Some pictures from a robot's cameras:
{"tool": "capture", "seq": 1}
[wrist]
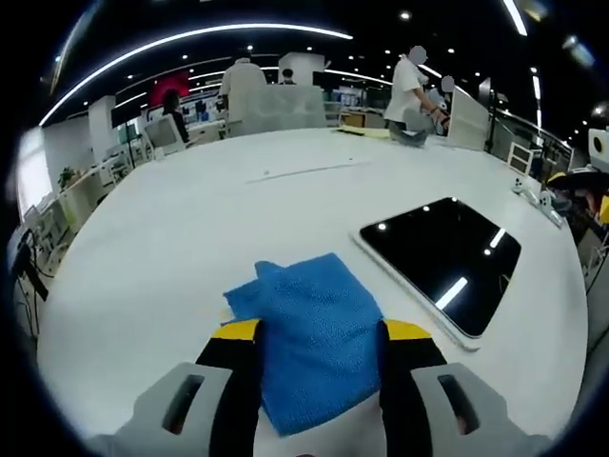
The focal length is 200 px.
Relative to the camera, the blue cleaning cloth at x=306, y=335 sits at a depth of 104 mm.
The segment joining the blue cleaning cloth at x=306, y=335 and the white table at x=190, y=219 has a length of 228 mm.
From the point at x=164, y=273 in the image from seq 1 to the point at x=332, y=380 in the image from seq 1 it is 182 mm.
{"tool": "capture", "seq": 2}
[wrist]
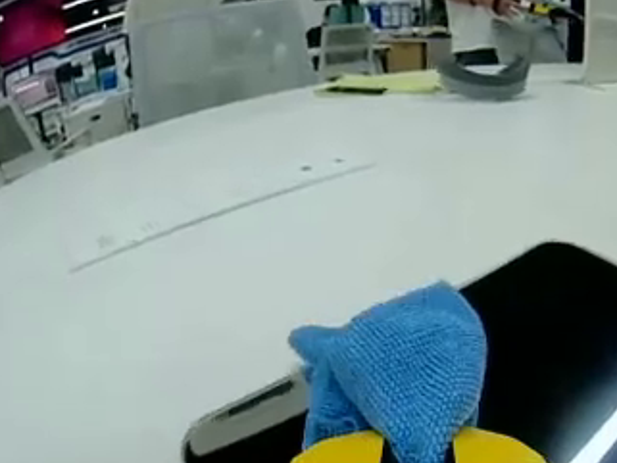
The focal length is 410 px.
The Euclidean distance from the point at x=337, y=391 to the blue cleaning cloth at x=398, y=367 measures 24 mm.
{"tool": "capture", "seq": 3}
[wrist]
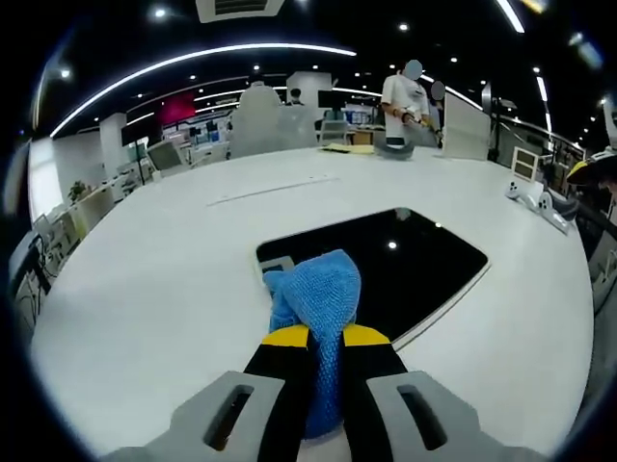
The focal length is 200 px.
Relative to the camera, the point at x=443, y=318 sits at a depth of 131 mm.
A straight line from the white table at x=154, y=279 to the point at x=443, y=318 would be 292 mm long.
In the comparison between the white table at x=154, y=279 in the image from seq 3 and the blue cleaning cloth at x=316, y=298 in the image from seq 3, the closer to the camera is the blue cleaning cloth.
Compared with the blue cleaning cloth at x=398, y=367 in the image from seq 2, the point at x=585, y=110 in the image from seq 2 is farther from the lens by 413 mm.
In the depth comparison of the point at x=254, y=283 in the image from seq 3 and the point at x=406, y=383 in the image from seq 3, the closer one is the point at x=406, y=383 in the image from seq 3.
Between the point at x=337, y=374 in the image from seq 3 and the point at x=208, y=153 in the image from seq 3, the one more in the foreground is the point at x=337, y=374 in the image from seq 3.
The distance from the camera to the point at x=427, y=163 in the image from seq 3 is 673 mm.
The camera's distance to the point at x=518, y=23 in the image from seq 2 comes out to 1228 mm.
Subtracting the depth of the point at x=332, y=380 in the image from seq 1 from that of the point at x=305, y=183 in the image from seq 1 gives 237 mm.
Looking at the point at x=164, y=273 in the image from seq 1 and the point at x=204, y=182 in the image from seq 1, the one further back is the point at x=204, y=182 in the image from seq 1.
